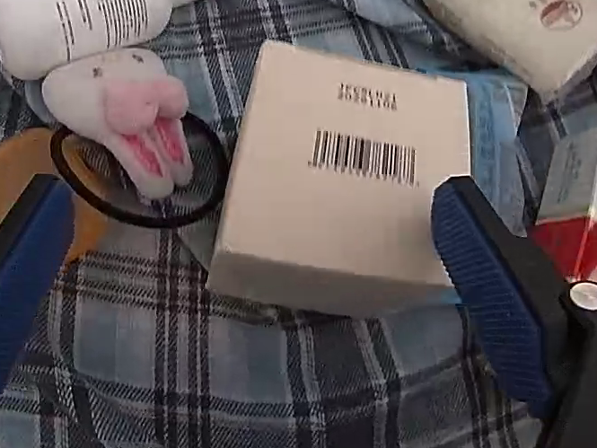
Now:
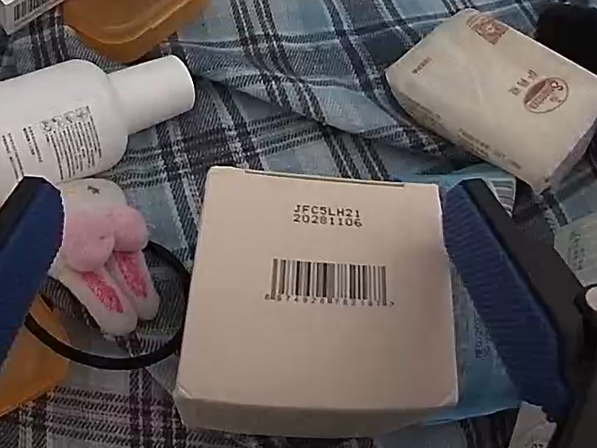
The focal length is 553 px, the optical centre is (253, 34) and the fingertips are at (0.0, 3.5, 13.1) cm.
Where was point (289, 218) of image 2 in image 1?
[334, 94]
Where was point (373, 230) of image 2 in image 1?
[407, 115]
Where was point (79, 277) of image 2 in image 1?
[123, 140]
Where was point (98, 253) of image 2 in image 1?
[142, 118]
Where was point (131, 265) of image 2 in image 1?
[169, 132]
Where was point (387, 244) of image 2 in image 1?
[418, 130]
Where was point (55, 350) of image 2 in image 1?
[95, 208]
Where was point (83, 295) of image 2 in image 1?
[125, 159]
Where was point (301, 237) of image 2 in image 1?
[343, 113]
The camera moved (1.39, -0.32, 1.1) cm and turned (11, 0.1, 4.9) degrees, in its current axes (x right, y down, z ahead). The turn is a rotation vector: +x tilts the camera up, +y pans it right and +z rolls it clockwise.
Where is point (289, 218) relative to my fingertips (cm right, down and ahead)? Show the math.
In image 1: (334, 94)
Lens distortion: small
With the camera's turn undone = (334, 94) rotated by (-11, -0.1, -4.9) degrees = (346, 197)
Shift in x = 346 − 289 = 57 px
Pixels from centre = 346 − 253 = 93 px
Depth = (focal length × move right − pixels from centre × move ahead) ÷ shift = (553 × 1.39 − 93 × 1.1) ÷ 57 = (768.67 − 102.3) ÷ 57 = 666.37 ÷ 57 = 11.7 cm
Right of the camera ≈ 0.8 cm
Down from the camera ≈ 4.1 cm
Offset = (right, down, depth) − fingertips = (0.8, 4.1, 11.7) − (0.0, 3.5, 13.1) = (0.8, 0.6, -1.4) cm
Between the fingers? yes
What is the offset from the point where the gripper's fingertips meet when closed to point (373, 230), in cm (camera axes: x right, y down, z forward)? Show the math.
In image 1: (407, 115)
Lens distortion: large, but it mostly cancels out here
With the camera's turn undone = (407, 115) rotated by (-11, -0.1, -4.9) degrees = (424, 213)
Shift in x = 424 − 373 = 51 px
Pixels from centre = 424 − 253 = 171 px
Depth = (focal length × move right − pixels from centre × move ahead) ÷ shift = (553 × 1.39 − 171 × 1.1) ÷ 51 = (768.67 − 188.1) ÷ 51 = 580.57 ÷ 51 = 11.4 cm
Right of the camera ≈ 2.6 cm
Down from the camera ≈ 4.3 cm
Offset = (right, down, depth) − fingertips = (2.6, 4.3, 11.4) − (0.0, 3.5, 13.1) = (2.6, 0.8, -1.7) cm
Between the fingers? maybe
